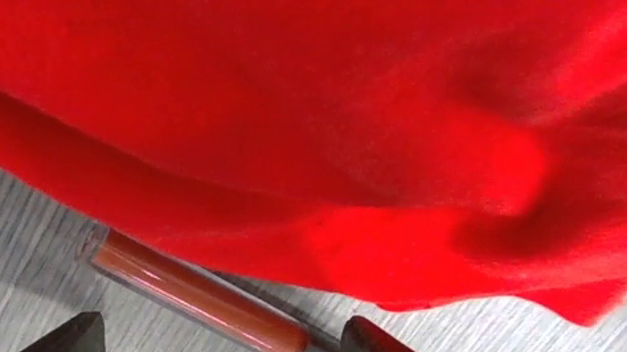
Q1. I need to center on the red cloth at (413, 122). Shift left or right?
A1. right

